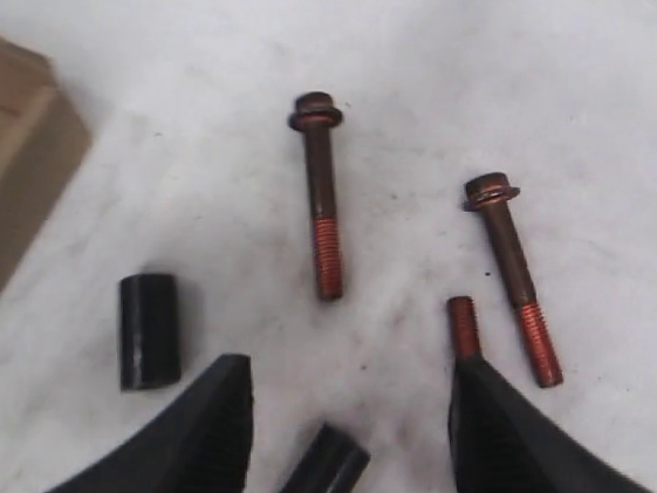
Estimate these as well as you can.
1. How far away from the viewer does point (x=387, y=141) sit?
About 241 mm
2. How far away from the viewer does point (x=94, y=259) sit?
About 221 mm
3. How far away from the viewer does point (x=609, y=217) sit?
About 232 mm
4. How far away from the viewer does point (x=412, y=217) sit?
About 230 mm
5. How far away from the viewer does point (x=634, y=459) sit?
About 203 mm
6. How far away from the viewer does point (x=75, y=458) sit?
About 199 mm
